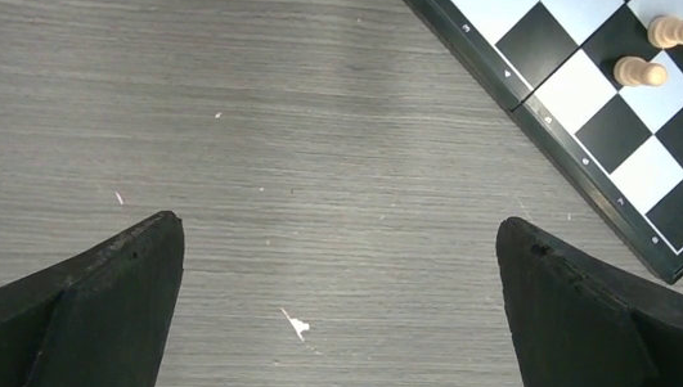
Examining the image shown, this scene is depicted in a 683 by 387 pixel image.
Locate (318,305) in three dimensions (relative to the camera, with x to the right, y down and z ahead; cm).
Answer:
(-1.3, 6.3, 32.0)

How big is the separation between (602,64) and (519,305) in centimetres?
19.8

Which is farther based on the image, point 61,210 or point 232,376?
point 232,376

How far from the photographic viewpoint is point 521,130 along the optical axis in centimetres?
30.2

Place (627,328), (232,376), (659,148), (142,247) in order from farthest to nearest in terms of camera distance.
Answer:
(232,376), (659,148), (142,247), (627,328)

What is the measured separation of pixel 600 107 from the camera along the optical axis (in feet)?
0.935

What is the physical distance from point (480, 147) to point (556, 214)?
6.1 cm

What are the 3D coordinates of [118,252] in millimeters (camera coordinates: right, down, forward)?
(-45, 12, 113)

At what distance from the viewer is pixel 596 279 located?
0.316 ft

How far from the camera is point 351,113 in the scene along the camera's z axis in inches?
11.56

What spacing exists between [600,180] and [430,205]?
9.1 centimetres

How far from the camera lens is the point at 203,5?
27.5 cm

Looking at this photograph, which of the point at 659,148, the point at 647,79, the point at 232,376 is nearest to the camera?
the point at 647,79

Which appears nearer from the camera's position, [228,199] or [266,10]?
[266,10]

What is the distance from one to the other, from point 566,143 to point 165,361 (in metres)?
0.253

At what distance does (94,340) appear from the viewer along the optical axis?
3.90 inches

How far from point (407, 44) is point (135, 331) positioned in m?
0.214

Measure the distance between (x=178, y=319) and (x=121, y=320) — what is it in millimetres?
217

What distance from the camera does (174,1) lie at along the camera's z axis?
27.3 cm

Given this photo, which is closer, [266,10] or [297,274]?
[266,10]

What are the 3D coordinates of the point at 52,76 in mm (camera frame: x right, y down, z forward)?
(-147, -60, 279)

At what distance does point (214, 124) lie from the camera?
0.290 metres

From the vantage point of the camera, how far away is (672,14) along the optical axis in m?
0.275
